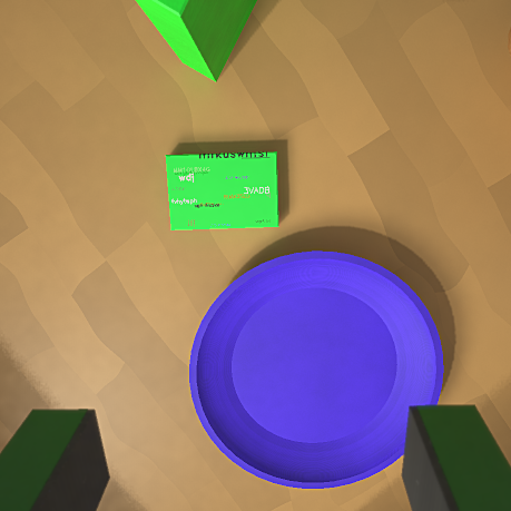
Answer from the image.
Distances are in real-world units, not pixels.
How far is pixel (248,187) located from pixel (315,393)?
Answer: approx. 15.0 cm
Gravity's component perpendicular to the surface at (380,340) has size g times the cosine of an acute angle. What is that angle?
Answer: approx. 0°
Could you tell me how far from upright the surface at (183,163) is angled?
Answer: approx. 90°
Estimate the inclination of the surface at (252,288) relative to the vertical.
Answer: approx. 58°
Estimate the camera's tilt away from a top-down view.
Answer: approx. 10°
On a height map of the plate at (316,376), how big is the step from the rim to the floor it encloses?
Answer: approx. 1.4 cm
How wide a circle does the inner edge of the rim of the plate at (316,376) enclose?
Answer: approx. 15.9 cm
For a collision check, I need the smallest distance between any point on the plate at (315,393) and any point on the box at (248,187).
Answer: approx. 1.9 cm
